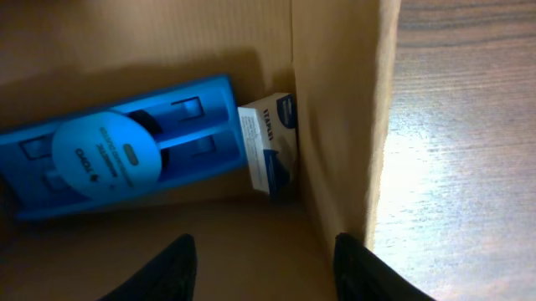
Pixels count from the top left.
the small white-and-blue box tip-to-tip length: 5.5 centimeters
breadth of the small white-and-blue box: 3.1 centimeters
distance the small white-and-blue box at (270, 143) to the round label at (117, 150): 8.0 centimeters
